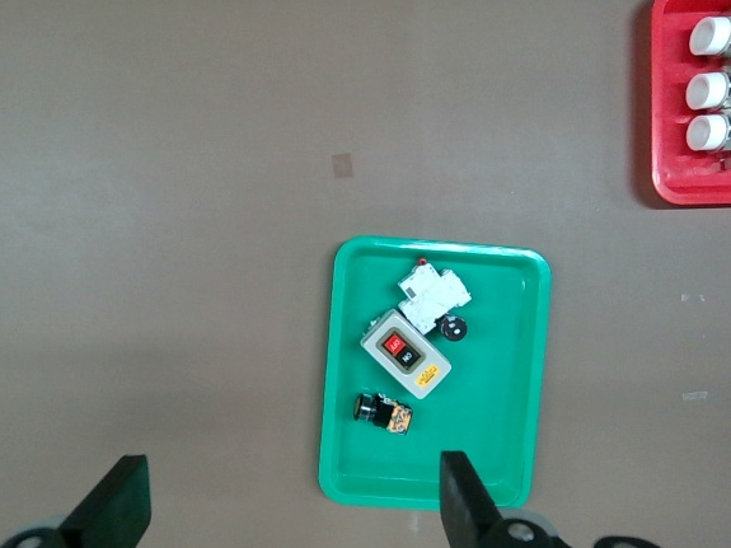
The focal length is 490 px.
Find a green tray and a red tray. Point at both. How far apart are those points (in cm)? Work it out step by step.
Green tray: at (481, 413), depth: about 62.5 cm
Red tray: at (689, 178), depth: about 61.1 cm
Gap in the image plane: about 39.4 cm
Depth gap = 62.5 - 61.1 = 1.4 cm
Distance = sqrt(gap in the image plane^2 + depth gap^2) = sqrt(39.4^2 + 1.4^2) = 39.4 cm
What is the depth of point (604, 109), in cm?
60.9
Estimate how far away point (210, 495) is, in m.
0.631
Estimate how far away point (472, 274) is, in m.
0.616
